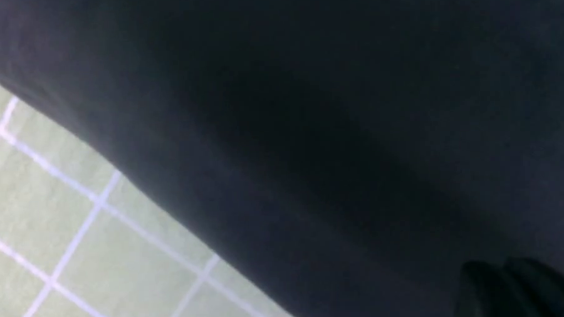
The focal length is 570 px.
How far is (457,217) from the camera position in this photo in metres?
0.181

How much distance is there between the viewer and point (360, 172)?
18.3 cm

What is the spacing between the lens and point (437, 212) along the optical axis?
18.2 centimetres

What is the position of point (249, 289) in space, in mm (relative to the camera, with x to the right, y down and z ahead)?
(-12, 48, 209)

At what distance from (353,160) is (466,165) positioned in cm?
3.6

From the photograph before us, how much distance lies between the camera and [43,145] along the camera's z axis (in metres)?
0.213

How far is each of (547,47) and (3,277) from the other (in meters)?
0.213

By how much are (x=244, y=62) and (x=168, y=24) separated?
2.7cm

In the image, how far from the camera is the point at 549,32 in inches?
6.71

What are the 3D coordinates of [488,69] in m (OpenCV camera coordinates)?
(0.064, -0.028, 0.174)

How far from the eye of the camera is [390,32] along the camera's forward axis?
177 mm

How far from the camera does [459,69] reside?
0.176m

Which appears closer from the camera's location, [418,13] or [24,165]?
[418,13]

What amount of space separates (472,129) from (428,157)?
0.053ft

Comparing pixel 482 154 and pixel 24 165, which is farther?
pixel 24 165

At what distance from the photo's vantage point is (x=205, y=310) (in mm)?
214

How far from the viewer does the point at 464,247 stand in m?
0.182

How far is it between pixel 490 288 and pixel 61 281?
0.176 m

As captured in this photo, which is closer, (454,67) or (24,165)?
(454,67)

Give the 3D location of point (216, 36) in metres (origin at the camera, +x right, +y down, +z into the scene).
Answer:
(-0.021, -0.039, 0.184)

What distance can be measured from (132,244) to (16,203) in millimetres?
48
